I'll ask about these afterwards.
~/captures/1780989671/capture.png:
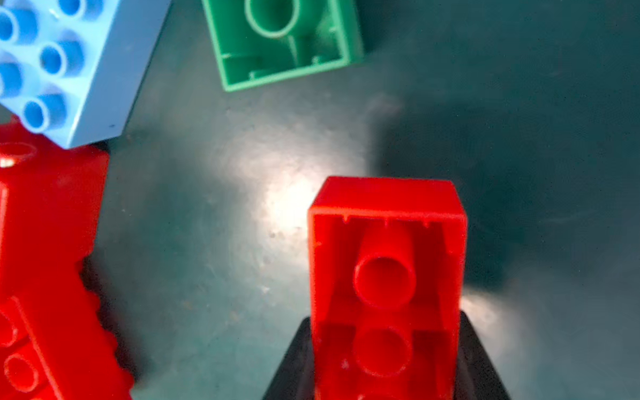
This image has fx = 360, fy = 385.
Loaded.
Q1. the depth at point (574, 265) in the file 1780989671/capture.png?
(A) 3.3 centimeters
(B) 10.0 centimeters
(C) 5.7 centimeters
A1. (B)

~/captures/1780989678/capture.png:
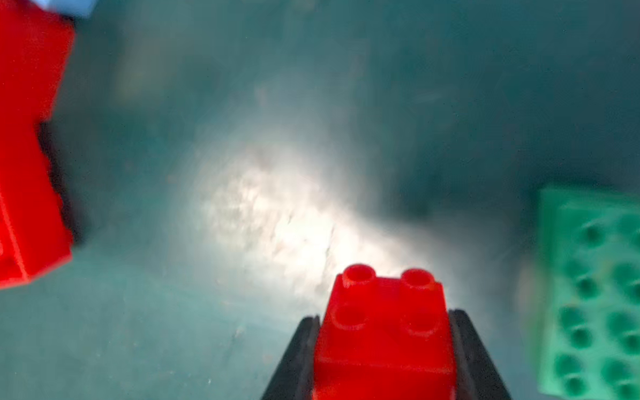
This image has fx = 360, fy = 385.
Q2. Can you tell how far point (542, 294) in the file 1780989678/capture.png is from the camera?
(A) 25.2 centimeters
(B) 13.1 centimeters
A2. (B)

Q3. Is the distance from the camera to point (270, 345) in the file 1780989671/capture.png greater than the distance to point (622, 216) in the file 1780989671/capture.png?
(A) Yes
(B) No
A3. (A)

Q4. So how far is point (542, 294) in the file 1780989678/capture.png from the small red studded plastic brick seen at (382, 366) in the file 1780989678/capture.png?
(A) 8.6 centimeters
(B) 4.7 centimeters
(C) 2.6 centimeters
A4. (A)

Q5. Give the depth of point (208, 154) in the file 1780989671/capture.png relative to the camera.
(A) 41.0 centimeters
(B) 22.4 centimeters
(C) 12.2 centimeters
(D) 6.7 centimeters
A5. (C)

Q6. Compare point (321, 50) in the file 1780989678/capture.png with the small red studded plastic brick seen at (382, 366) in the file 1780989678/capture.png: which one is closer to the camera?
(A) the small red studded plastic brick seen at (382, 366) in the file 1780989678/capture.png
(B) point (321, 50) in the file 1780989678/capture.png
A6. (A)

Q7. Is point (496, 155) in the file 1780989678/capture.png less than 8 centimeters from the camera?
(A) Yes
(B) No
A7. (B)

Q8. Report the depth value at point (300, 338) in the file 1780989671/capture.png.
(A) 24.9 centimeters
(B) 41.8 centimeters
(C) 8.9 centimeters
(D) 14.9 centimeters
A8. (C)

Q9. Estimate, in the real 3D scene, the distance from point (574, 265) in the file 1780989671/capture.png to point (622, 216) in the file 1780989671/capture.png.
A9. 1.8 centimeters

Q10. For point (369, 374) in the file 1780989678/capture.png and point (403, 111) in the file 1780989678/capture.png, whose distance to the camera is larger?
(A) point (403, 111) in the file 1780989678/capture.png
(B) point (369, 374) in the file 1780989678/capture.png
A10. (A)

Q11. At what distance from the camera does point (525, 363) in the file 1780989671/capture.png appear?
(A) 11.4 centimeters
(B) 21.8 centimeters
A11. (A)

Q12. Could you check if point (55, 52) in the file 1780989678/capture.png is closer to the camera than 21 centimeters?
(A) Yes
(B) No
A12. (A)

